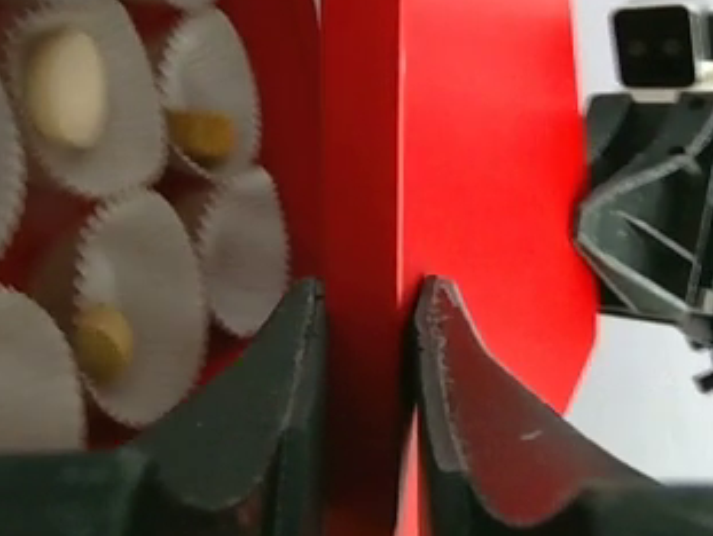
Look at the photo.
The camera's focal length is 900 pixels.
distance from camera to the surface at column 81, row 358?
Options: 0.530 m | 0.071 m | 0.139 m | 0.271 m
0.271 m
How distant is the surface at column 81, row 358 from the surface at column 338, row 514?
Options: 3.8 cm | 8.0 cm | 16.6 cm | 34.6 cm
16.6 cm
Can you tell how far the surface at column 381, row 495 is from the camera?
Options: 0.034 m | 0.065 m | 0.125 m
0.125 m
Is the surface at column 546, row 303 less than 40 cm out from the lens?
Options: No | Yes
Yes
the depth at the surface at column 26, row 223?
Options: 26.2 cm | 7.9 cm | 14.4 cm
26.2 cm
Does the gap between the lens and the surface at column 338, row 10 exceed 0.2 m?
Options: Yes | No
No
